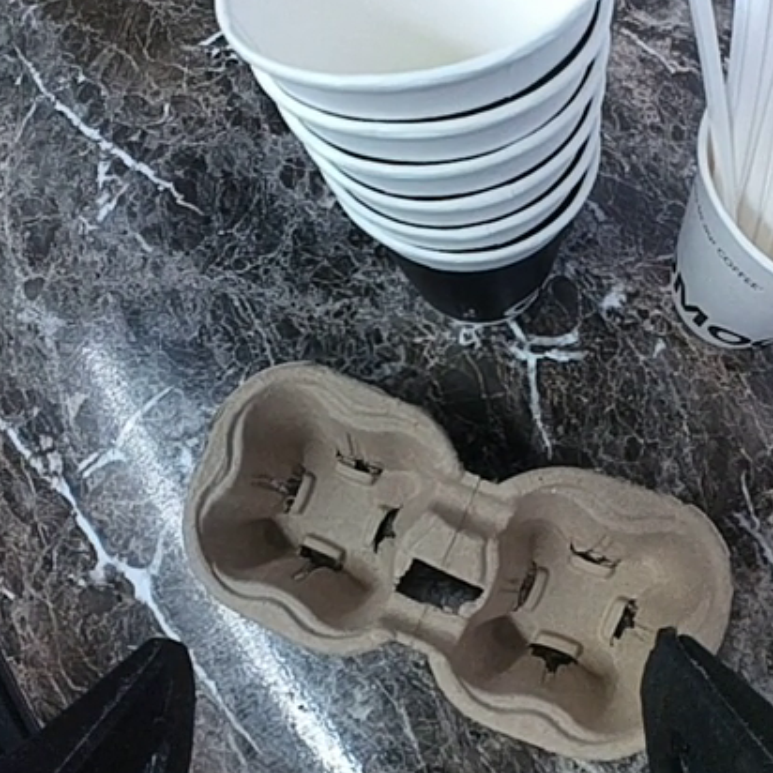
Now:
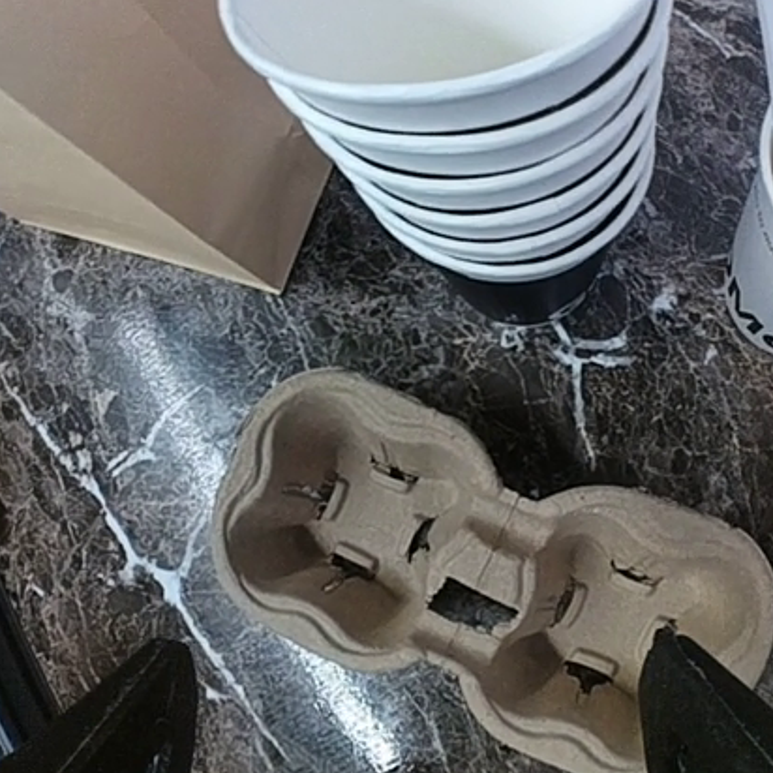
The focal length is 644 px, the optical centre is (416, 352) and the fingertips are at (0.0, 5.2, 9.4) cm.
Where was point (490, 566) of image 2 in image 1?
[455, 546]
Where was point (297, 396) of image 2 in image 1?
[266, 390]
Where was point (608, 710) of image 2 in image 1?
[575, 687]
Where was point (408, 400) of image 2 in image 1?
[372, 390]
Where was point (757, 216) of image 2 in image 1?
[697, 210]
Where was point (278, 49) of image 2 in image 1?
[263, 42]
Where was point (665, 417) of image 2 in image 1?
[617, 407]
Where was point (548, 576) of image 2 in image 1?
[510, 558]
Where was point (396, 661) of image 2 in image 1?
[367, 642]
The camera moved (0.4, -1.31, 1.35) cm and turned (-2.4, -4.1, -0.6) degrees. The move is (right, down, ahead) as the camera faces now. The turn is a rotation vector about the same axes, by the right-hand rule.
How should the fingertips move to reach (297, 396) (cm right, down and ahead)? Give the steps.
Same point in image 1: (266, 390)
Lens distortion: small
Without the rotation = (266, 390) rotated by (2.4, 4.1, 0.6) degrees = (314, 361)
Parallax in y = 361 - 396 = -35 px
Pixels from centre = 361 - 352 = 9 px
Depth = (focal length × move down - pixels from centre × move ahead) / parallax = (644 × (-1.31) - 9 × 1.35) / (-35) = (-843.64 - 12.15) / (-35) = -855.79 / (-35) = 24.5 cm
Right of the camera = (x - centre x) × depth / focal length = (297 - 416) × 24.5 / 644 = -4.5 cm
Down from the camera = (y - centre y) × depth / focal length = (396 - 352) × 24.5 / 644 = 1.7 cm
Offset = (right, down, depth) - fingertips = (-4.5, 1.7, 24.5) - (0.0, 5.2, 9.4) = (-4.5, -3.5, 15.1) cm
Between the fingers? no
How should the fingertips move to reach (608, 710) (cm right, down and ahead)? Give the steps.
Same point in image 1: (575, 687)
Lens distortion: too large to triangulate
Estimated depth ≈ 21.3 cm
Right of the camera ≈ 7.4 cm
Down from the camera ≈ 13.7 cm
Offset = (right, down, depth) - fingertips = (7.4, 13.7, 21.3) - (0.0, 5.2, 9.4) = (7.4, 8.5, 11.9) cm
Between the fingers? no
